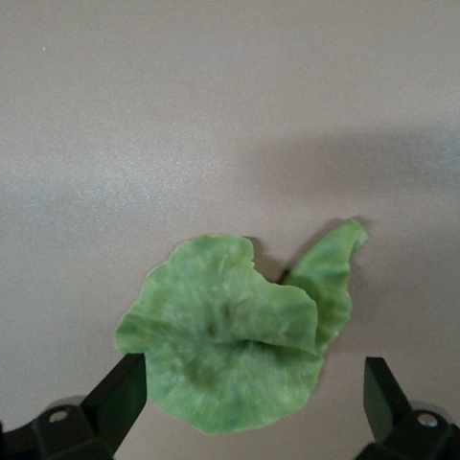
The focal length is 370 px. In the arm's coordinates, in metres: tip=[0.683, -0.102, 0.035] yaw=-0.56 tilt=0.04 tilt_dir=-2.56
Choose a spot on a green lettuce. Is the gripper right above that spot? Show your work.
Green lettuce: pixel (232, 342)
Going straight down, the gripper lands at: (260, 347)
Gap right in the picture ≈ -0.016 m
Gap up in the picture ≈ 0.001 m
Picture right, in the arm's axes = (cos(yaw), sin(yaw)) = (cos(-0.56), sin(-0.56)) = (0.847, -0.531)
Picture up, in the arm's axes = (-sin(yaw), cos(yaw)) = (0.531, 0.847)
Move = gap right × picture right + gap up × picture up = -0.016 × (0.847, -0.531) + 0.001 × (0.531, 0.847) = (-0.013, 0.009) m
Goal = tip + move = (0.683, -0.102) + (-0.013, 0.009) = (0.670, -0.093) m
Length of the move = √((-0.013)² + 0.009²) = 0.016 m
Lined up (within 0.02 m)? 0.016 < 0.02, so yes
